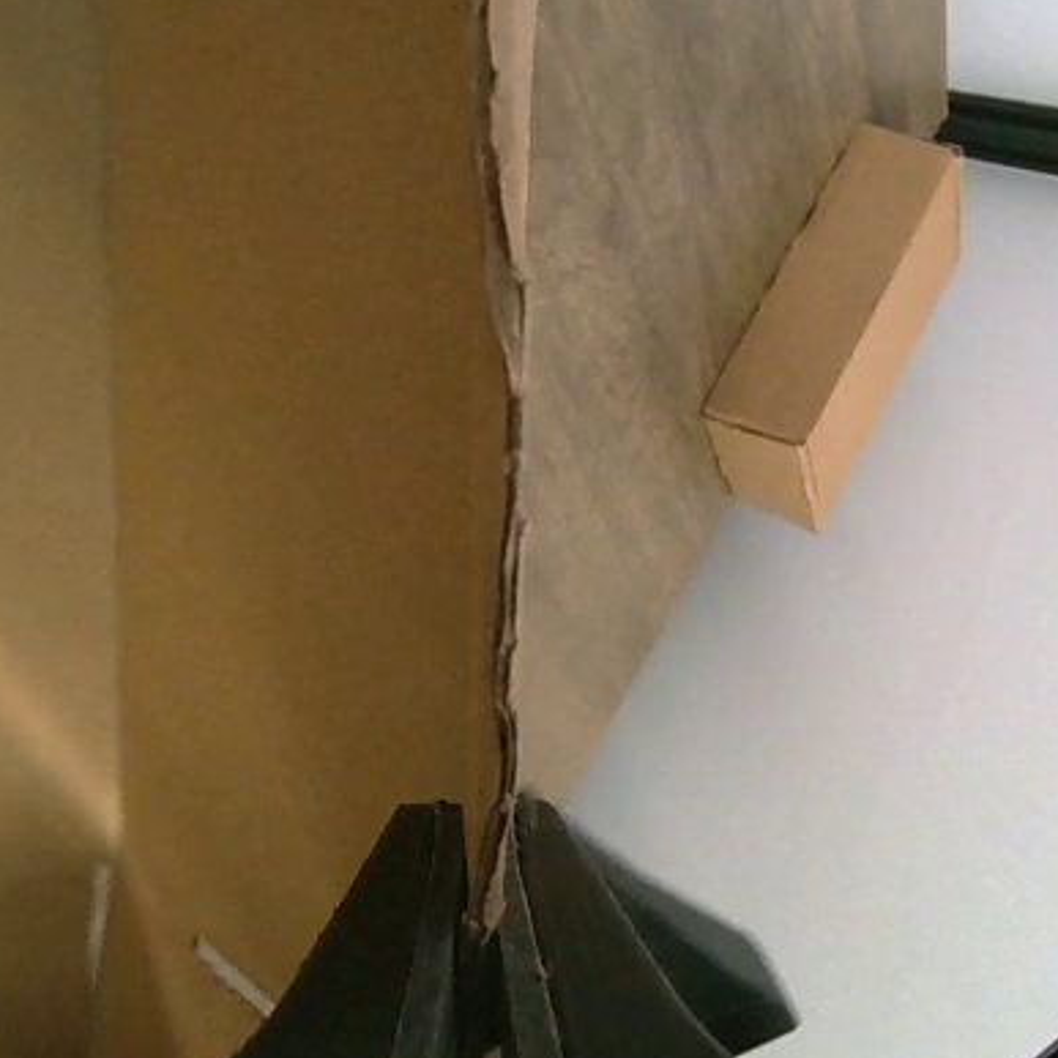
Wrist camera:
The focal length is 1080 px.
* **the box at pixel (794, 408) tip-to-tip length:** 19.7 centimetres
* **the box at pixel (794, 408) z distance from camera:** 49.5 centimetres
